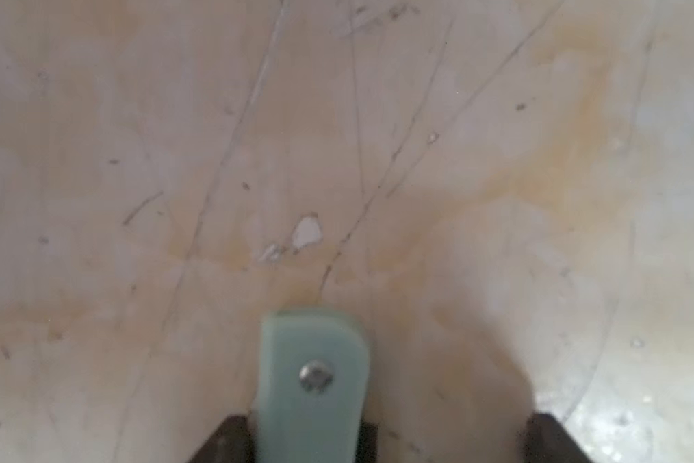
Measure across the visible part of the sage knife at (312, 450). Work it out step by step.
Actual span ≈ 2.4 cm
Opposite edges: (255, 450), (373, 452)
Span in the image = √((373 - 255)² + (452 - 450)²) = 118 px
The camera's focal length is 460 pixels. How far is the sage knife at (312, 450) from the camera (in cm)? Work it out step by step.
Distance from the camera = focal length · actual span / span in the image = 460 · 2.4 / 118 = 9.4 cm
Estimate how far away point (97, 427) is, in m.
0.099
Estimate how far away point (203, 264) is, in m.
0.098
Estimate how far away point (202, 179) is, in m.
0.098
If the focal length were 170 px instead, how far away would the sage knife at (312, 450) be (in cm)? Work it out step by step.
Distance from the camera = focal length · actual span / span in the image = 170 · 2.4 / 118 = 3.5 cm
